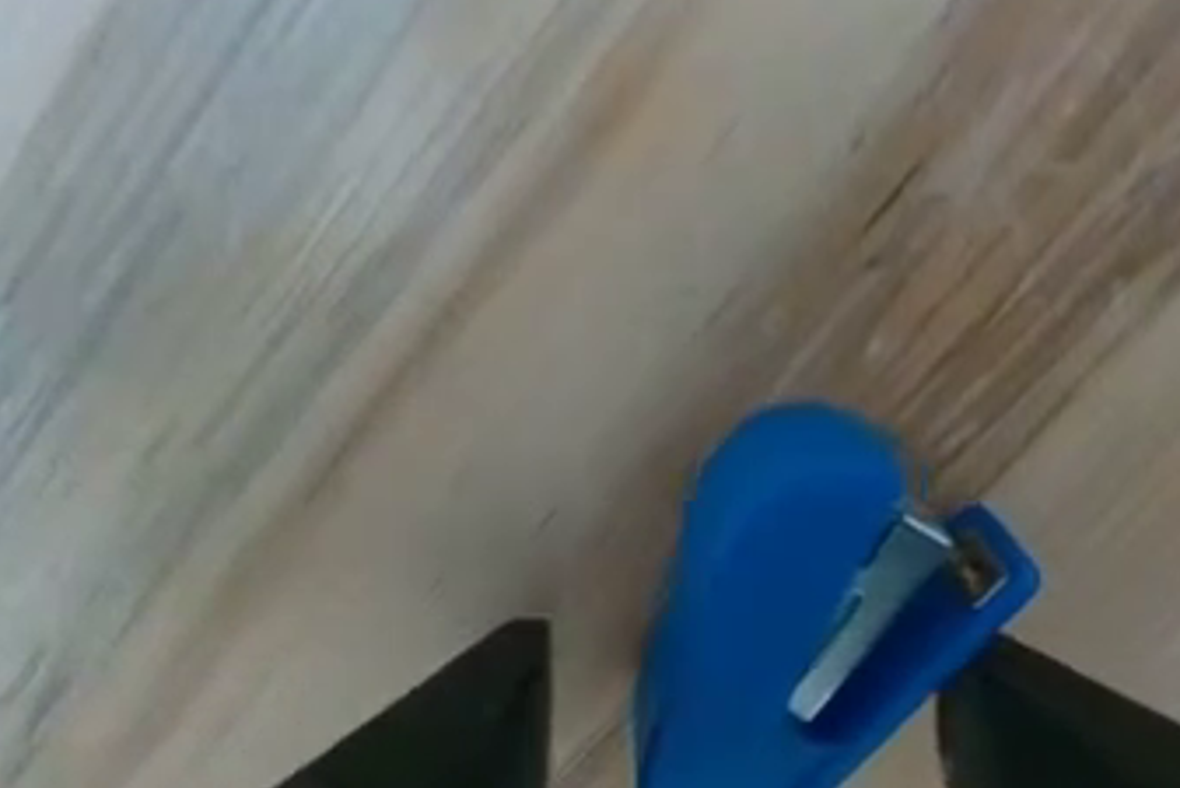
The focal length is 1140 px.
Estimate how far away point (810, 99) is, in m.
0.098
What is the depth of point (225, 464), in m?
0.107
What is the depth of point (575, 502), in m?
0.110
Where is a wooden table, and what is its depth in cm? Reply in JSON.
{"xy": [50, 285], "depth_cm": 10.1}
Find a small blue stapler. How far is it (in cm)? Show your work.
Location: (793, 625)
Edges: (635, 766), (913, 489)
Size in pixels = √((913 - 635)² + (766 - 489)²) = 392 px
Physical size ≈ 3.7 cm
Distance from the camera = focal length · physical size / size in pixels = 1140 · 3.7 / 392 = 10.8 cm
